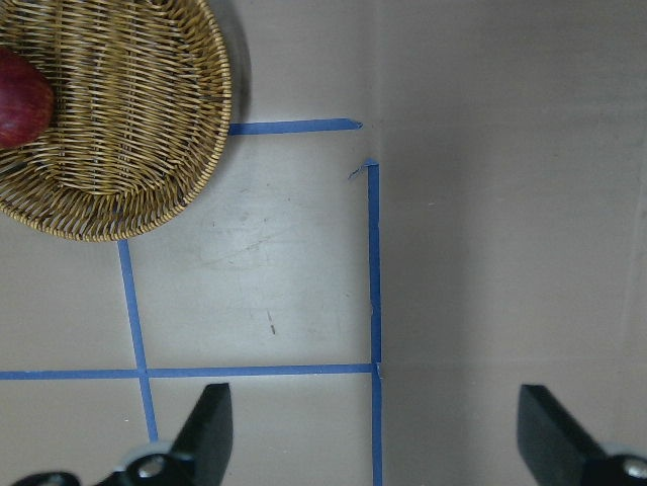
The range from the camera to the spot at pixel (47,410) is 48.5 centimeters.
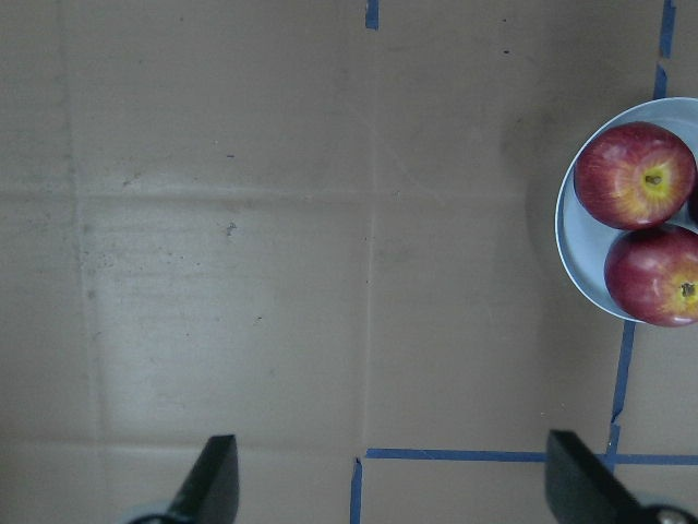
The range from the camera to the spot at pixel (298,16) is 40.3 centimeters.
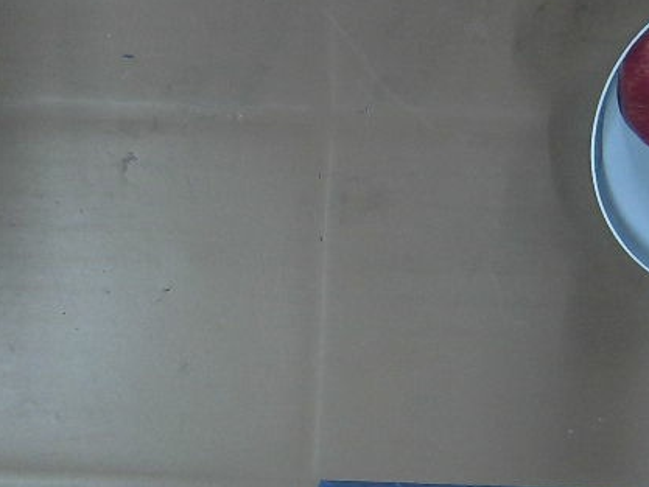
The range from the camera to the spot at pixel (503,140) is 43.6 centimeters.
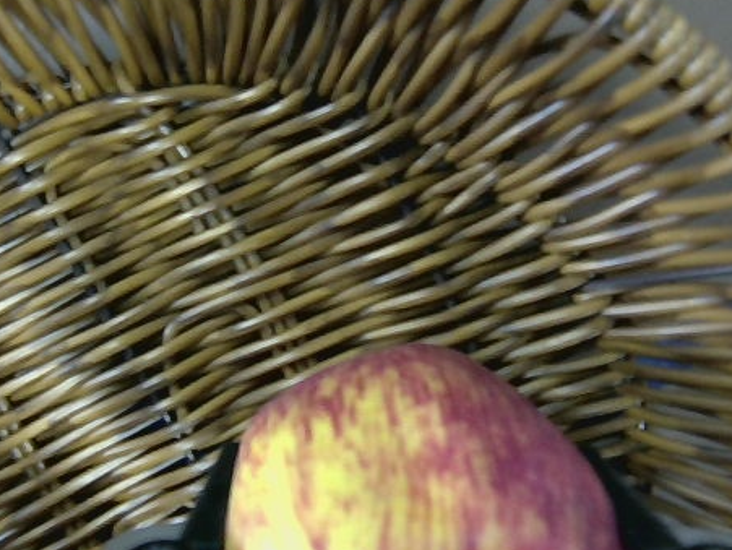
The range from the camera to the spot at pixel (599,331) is 16.1 centimeters.
